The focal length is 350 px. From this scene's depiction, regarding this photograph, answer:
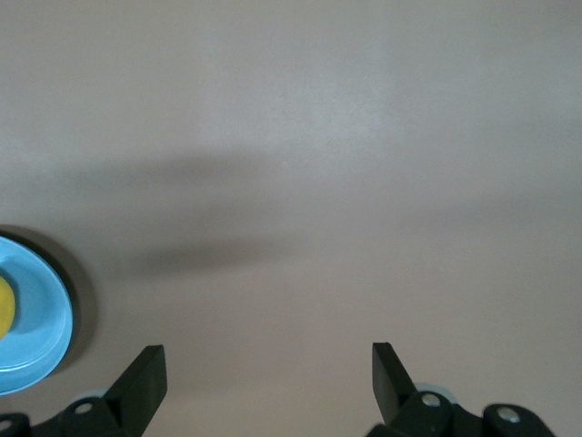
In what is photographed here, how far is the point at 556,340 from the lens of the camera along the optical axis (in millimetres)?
488

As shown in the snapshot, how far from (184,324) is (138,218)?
14.1cm

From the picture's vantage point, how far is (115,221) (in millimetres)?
402

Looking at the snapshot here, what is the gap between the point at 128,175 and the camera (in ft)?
1.288

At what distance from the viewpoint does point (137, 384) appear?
12.1 centimetres

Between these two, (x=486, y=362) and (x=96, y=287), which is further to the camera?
(x=486, y=362)

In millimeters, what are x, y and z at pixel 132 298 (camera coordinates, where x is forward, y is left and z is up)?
(423, 194, -94)

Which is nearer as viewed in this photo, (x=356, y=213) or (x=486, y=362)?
(x=356, y=213)

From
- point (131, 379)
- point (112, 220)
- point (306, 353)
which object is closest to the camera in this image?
point (131, 379)

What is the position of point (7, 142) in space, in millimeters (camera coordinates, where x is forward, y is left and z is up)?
(374, 307, 83)

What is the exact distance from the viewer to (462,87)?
403 millimetres

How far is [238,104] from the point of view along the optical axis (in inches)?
15.22

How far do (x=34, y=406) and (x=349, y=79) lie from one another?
1.823ft

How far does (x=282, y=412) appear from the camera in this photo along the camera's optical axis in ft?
1.557

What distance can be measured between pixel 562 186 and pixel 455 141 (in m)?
0.158

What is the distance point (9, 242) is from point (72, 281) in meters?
0.076

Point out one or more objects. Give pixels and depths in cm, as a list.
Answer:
- blue plate (41,319): 40.9 cm
- lemon (5,308): 37.3 cm

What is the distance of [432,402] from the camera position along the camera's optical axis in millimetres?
102
